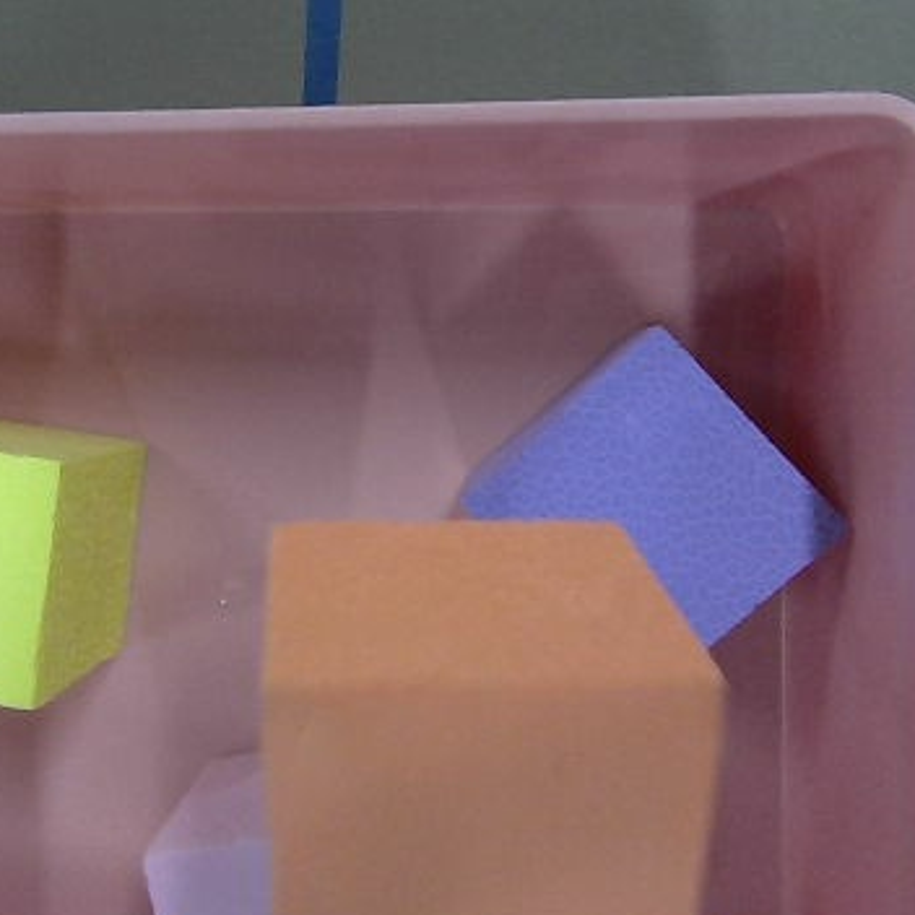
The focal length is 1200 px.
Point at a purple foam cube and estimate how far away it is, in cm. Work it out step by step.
Location: (648, 448)
Opposite edges: (555, 408), (747, 613)
Span in the image = √((747 − 555)² + (613 − 408)²) = 281 px
Physical span ≈ 6.2 cm
Distance from the camera = focal length × physical span ÷ span in the image = 1200 × 6.2 ÷ 281 = 26.5 cm
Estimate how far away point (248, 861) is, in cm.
28.6
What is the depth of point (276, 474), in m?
0.343
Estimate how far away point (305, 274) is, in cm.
34.1
